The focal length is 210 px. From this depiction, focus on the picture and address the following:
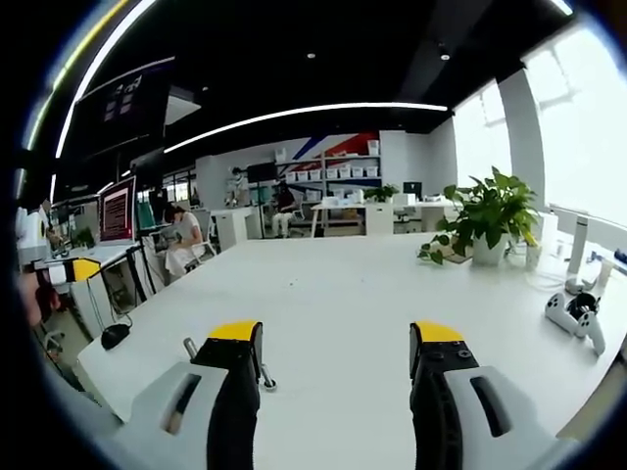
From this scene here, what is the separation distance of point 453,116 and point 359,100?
2.305 meters

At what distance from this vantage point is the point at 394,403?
0.686 feet

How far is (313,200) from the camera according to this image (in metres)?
6.370

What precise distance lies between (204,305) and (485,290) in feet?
2.661

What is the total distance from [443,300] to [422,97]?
4.805m

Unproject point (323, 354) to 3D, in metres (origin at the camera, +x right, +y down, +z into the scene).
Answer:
(-0.011, 0.221, 0.331)

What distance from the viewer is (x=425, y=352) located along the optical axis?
7.1 centimetres

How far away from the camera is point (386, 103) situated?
3700 millimetres

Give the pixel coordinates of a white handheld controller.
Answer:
(592, 329)

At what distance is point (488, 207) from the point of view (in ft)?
1.899

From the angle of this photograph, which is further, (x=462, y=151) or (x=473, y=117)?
(x=462, y=151)

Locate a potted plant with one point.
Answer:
(490, 211)

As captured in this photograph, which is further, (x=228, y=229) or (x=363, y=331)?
(x=228, y=229)

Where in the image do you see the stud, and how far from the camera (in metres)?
(190,347), 0.254 metres

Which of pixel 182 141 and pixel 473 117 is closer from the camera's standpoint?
pixel 473 117

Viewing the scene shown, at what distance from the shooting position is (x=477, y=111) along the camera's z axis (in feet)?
8.781

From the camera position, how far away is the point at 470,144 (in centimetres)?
324.8

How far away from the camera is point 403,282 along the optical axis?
1.930 feet

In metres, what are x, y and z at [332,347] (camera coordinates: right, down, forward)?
(0.005, 0.215, 0.350)

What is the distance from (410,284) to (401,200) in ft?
9.921
